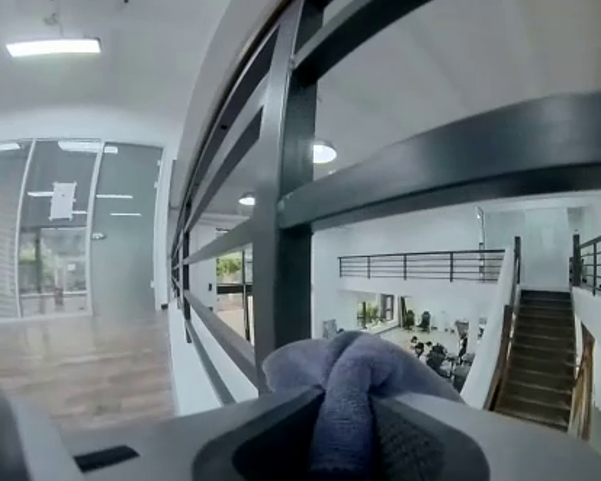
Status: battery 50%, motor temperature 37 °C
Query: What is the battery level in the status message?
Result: The battery level is 50%.
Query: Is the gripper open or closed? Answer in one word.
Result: Closed
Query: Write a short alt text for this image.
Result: Gripper with a bunched-up cloth next to a dark railing overlooking an indoor space with stairs.
Query: Which is the closer of the two, the surface at (536, 324) or the surface at (362, 455)? Answer in JSON.
Result: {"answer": "surface at (362, 455)"}
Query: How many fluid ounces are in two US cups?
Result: There are 16 US fluid ounces in two US cups.
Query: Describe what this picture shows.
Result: A gripper holds a bluish-grey cloth beside a dark metal railing on an upper floor, with a staircase and a lower office area visible beyond it.
Query: Depth check: is the surface at (489, 398) in front of the surface at (453, 249) from the camera's point of view? Answer in JSON.
Result: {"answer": true}
Query: From the camera's point of view, is the cloth at (347, 377) or the surface at (254, 134) farther away? Answer in JSON.
Result: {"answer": "surface at (254, 134)"}
